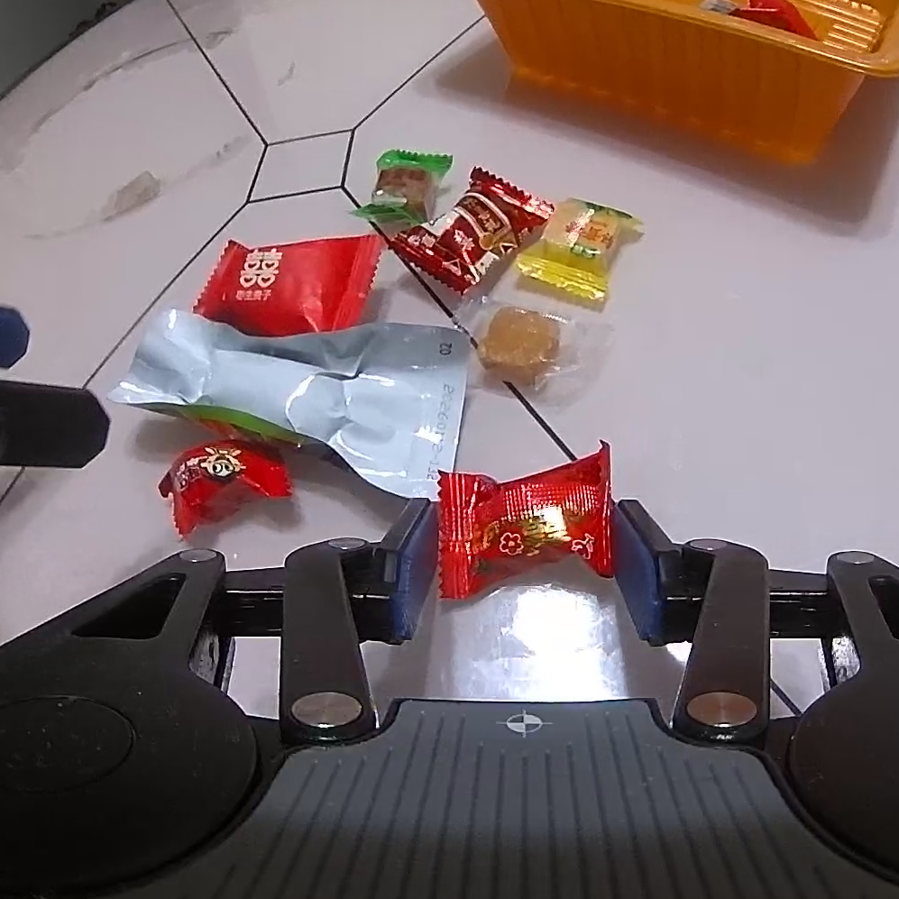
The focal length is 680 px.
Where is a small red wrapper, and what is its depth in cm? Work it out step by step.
Pixel: (497, 215)
Edges: (454, 205), (501, 259)
Size in the image = √((501 − 454)² + (259 − 205)²) = 72 px
True size ≈ 2.5 cm
Distance = focal length × true size / size in the image = 680 × 2.5 / 72 = 23.6 cm
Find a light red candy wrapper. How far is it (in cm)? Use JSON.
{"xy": [316, 285], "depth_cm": 20.2}
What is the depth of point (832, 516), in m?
0.172
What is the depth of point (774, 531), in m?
0.172
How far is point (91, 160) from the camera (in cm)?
32.0
